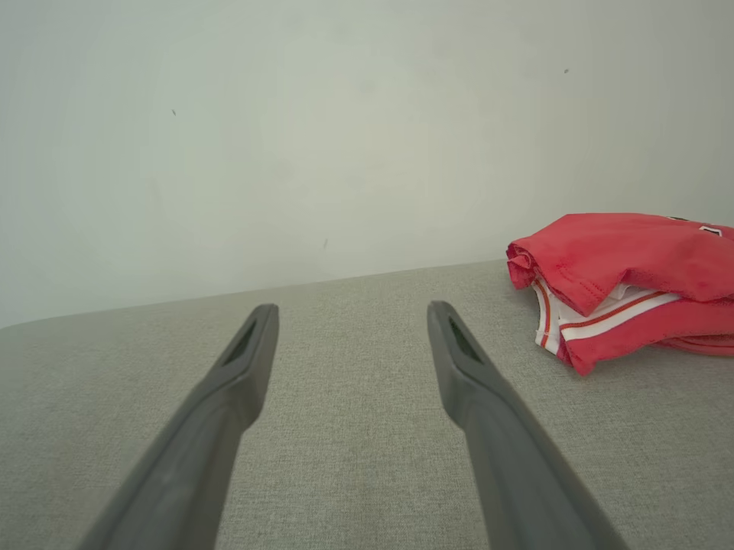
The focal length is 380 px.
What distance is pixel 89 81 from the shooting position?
1.901ft

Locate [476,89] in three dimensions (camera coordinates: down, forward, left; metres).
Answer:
(-0.264, 0.552, -0.156)

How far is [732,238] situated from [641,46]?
0.353 metres

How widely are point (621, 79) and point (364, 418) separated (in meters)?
0.589

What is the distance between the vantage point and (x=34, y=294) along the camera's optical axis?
0.733 meters

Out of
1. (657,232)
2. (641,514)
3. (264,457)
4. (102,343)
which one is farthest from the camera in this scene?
(102,343)

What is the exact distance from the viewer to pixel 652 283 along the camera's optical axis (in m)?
0.251

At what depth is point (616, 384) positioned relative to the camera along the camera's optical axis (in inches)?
9.92

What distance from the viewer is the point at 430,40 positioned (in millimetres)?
534

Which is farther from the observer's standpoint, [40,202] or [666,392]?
[40,202]

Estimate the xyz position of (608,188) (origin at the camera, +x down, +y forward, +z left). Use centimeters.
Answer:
(-13.5, 58.8, -37.5)

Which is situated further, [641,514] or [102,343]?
[102,343]

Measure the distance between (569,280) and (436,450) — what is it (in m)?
0.158

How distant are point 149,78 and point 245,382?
2.157ft

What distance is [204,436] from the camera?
0.067m

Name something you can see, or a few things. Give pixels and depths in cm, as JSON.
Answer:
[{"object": "garment", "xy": [663, 274], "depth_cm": 24.9}]

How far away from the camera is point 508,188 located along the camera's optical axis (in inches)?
23.61

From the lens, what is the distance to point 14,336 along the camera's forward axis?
50.4cm
